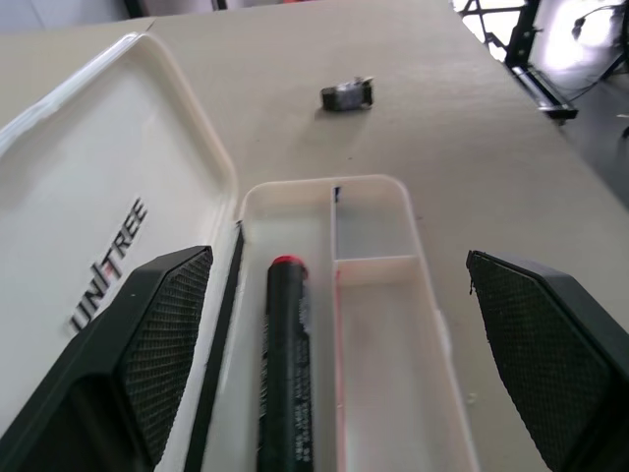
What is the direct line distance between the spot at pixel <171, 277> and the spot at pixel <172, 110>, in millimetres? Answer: It's about 128 millimetres.
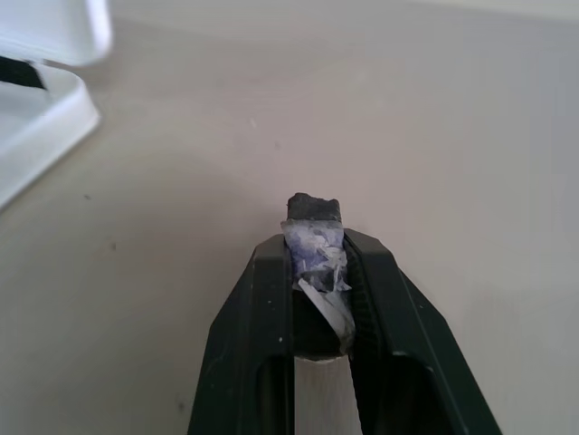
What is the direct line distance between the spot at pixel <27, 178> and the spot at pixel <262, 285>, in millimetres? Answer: It's about 119 millimetres.
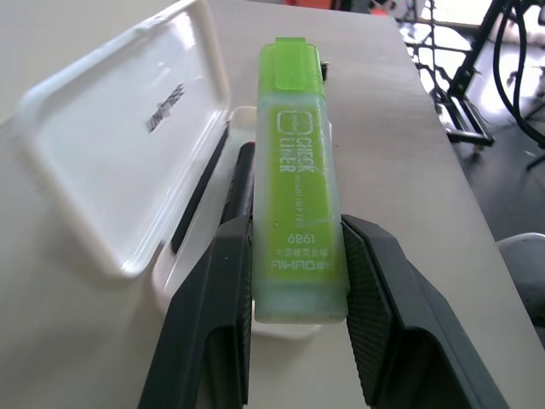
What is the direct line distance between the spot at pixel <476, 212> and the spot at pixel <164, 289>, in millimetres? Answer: It's about 206 millimetres.
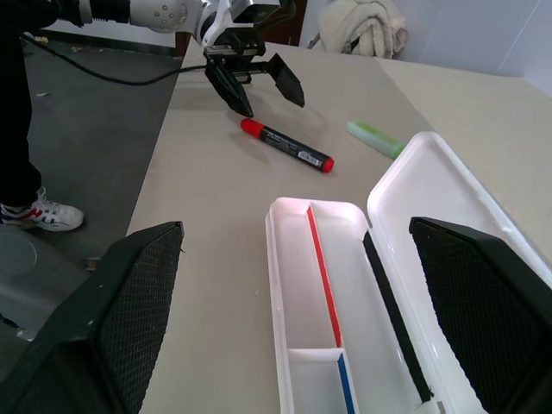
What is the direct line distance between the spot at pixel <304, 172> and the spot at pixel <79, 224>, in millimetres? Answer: It's about 1229 millimetres.
